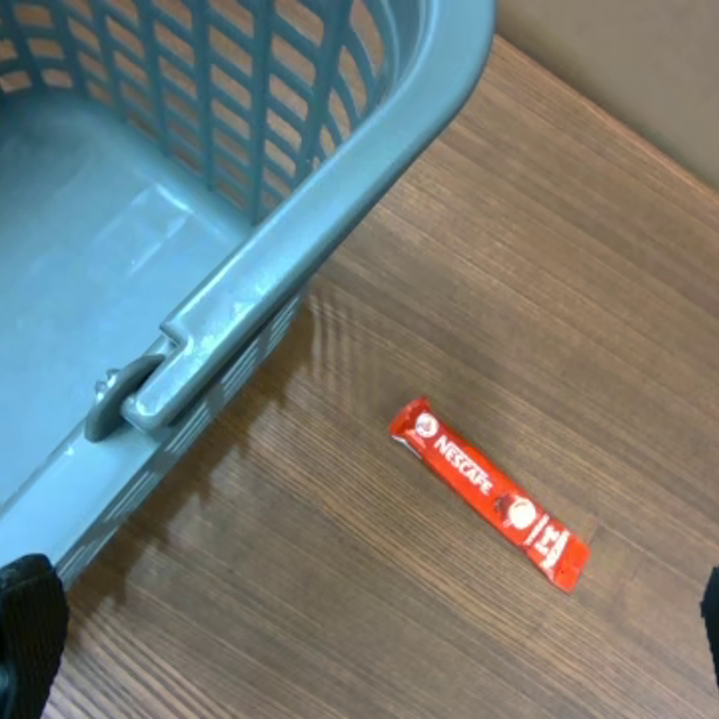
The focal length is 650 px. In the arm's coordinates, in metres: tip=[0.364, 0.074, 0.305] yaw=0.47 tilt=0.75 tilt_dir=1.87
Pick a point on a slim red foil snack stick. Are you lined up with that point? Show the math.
Slim red foil snack stick: pixel (558, 552)
Going straight down, the gripper lands at: (306, 555)
Error right in the picture ≈ 0.161 m
Error up in the picture ≈ 0.003 m
Picture right, in the arm's axes = (cos(yaw), sin(yaw)) = (cos(0.47), sin(0.47)) = (0.892, 0.453)
Picture up, in the arm's axes = (-sin(yaw), cos(yaw)) = (-0.453, 0.892)
Move = error right · picture right + error up · picture up = 0.161 · (0.892, 0.453) + 0.003 · (-0.453, 0.892) = (0.142, 0.076) m
New position = tip + move = (0.364, 0.074) + (0.142, 0.076) = (0.506, 0.150) m
Length of the move = √(0.142² + 0.076²) = 0.161 m
Lined up (within 0.02 m)? 0.161 ≥ 0.02, so no
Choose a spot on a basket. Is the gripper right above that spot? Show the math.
Basket: pixel (64, 178)
Going straight down, the gripper lands at: (306, 555)
Error right in the picture ≈ -0.163 m
Error up in the picture ≈ 0.224 m
Picture right, in the arm's axes = (cos(yaw), sin(yaw)) = (cos(0.47), sin(0.47)) = (0.892, 0.453)
Picture up, in the arm's axes = (-sin(yaw), cos(yaw)) = (-0.453, 0.892)
Move = error right · picture right + error up · picture up = -0.163 · (0.892, 0.453) + 0.224 · (-0.453, 0.892) = (-0.247, 0.126) m
New position = tip + move = (0.364, 0.074) + (-0.247, 0.126) = (0.117, 0.200) m
Length of the move = √((-0.247)² + 0.126²) = 0.277 m
Lined up (within 0.02 m)? 0.277 ≥ 0.02, so no
